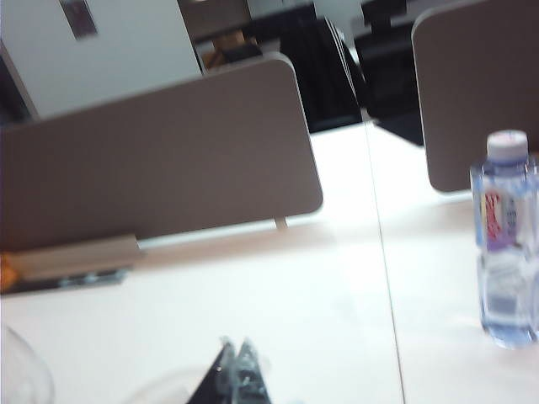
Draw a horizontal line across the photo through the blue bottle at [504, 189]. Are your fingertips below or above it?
below
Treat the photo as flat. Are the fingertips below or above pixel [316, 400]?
above
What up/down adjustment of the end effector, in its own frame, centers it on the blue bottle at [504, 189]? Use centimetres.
8.9 centimeters down
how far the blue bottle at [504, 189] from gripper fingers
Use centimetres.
~32.9 centimeters
